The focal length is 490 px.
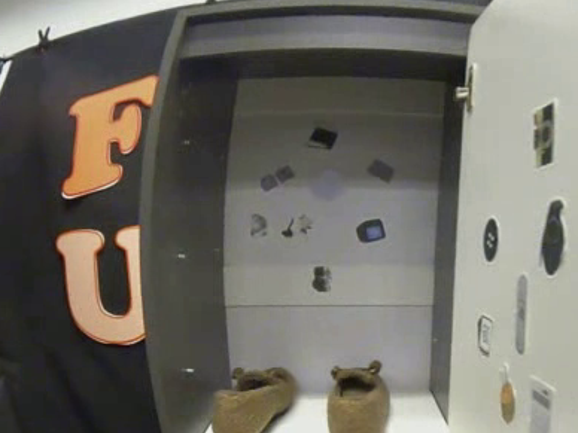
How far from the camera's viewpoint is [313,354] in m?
0.77

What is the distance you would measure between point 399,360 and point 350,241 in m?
0.24

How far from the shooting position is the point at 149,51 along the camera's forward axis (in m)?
1.02

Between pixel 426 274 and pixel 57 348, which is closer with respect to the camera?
pixel 426 274

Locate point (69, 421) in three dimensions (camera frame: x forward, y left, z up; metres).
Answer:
(0.978, 0.558, -0.472)

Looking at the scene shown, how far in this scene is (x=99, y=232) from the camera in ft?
3.25

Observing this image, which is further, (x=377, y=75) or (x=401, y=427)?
(x=377, y=75)

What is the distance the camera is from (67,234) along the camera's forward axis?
3.303ft

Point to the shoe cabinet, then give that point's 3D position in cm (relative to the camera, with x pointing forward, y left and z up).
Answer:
(180, 243), at (60.6, 13.6, -3.1)

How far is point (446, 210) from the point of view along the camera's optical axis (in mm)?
690

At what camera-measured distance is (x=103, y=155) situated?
3.301ft

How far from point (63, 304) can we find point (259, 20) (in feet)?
2.56

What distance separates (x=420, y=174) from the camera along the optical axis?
77.9cm

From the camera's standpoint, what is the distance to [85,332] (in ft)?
3.22

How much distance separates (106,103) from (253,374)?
0.77 m

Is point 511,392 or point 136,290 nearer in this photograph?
point 511,392

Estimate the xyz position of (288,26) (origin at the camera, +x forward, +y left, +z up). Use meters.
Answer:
(0.547, 0.023, 0.262)

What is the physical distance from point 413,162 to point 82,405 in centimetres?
89.8
